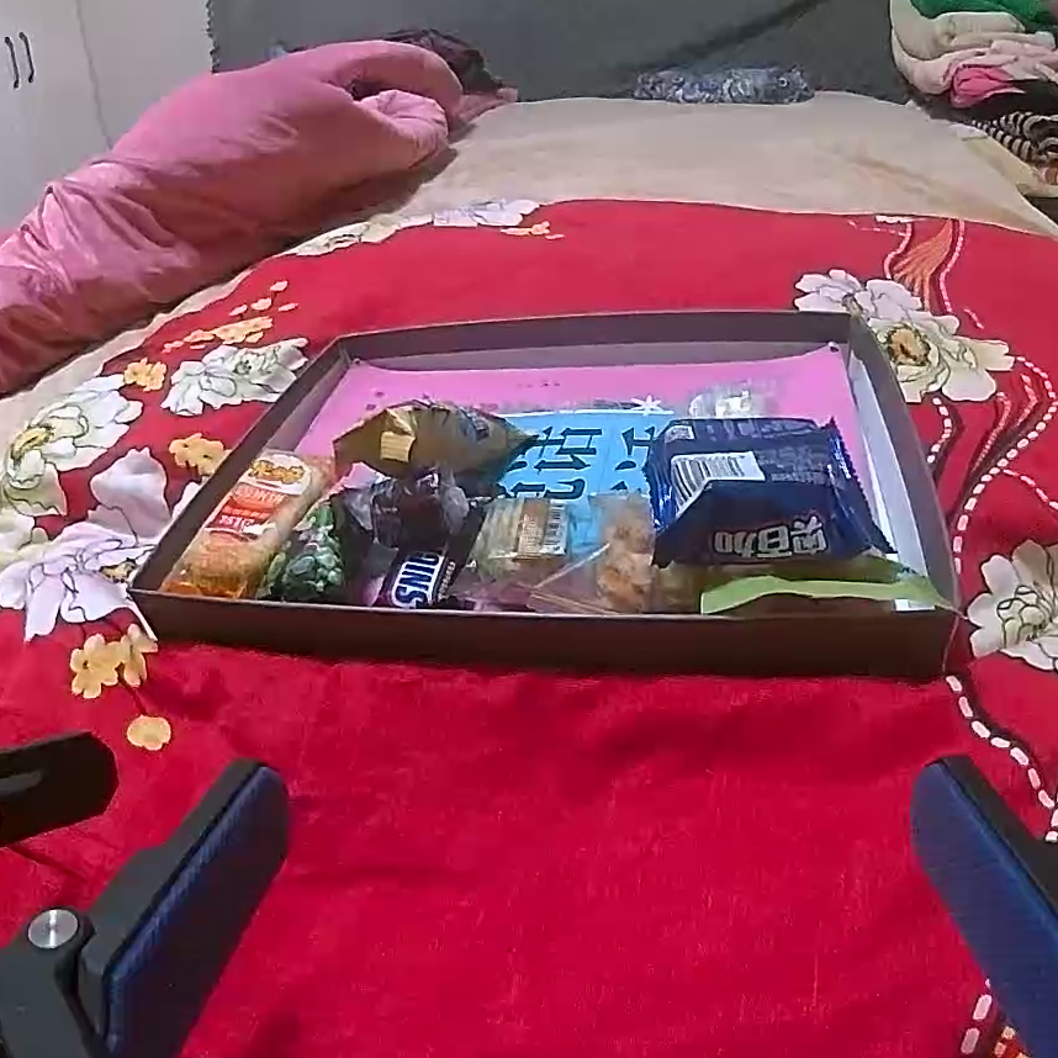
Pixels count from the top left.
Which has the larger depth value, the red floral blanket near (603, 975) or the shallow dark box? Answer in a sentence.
It's the shallow dark box.

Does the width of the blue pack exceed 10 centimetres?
nope

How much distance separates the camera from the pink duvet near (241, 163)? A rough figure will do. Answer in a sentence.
It's roughly 71 centimetres from the lens.

